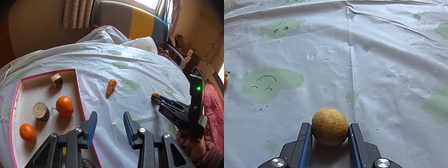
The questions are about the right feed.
The estimated width of the small yellow-brown round fruit near (329,126) is 2.4 cm.
The camera sees the small yellow-brown round fruit near (329,126) at a depth of 11.0 cm.
